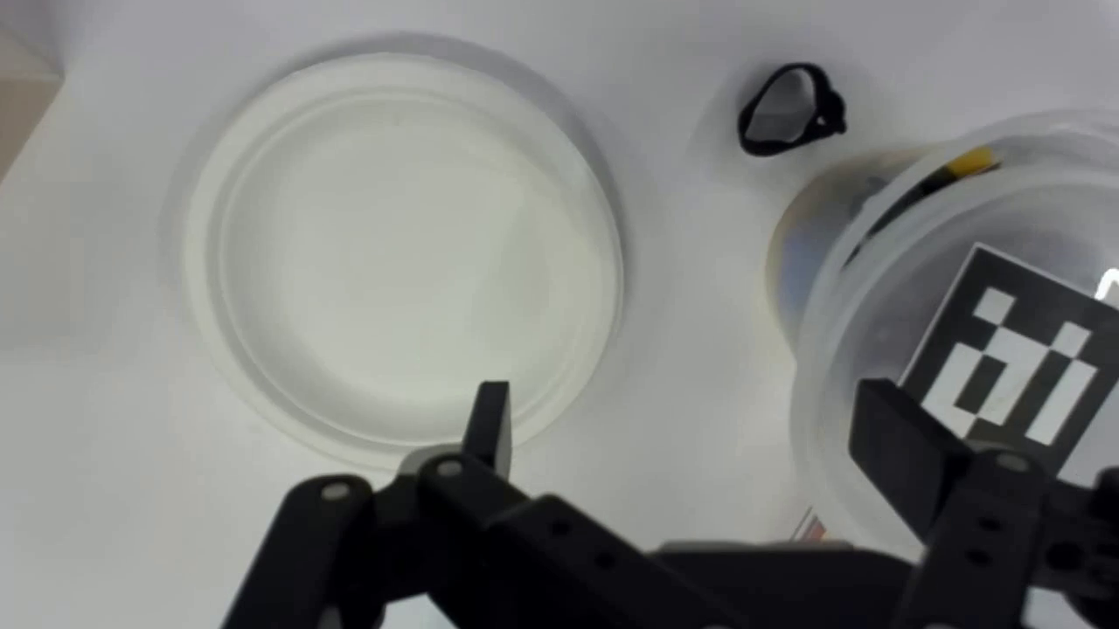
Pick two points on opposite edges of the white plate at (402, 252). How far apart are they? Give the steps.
Actual size ≈ 14.6 cm
Edge pixels: (188, 297), (611, 216)
Apparent size = √((611 - 188)² + (297 - 216)²) = 431 px
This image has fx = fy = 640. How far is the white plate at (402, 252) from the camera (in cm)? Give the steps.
Depth = focal length × actual size / apparent size = 640 × 14.6 / 431 = 21.7 cm
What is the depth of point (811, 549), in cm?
9.6
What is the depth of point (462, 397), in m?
0.244
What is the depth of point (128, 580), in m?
0.279
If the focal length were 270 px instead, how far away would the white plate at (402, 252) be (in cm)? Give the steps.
Depth = focal length × actual size / apparent size = 270 × 14.6 / 431 = 9.1 cm
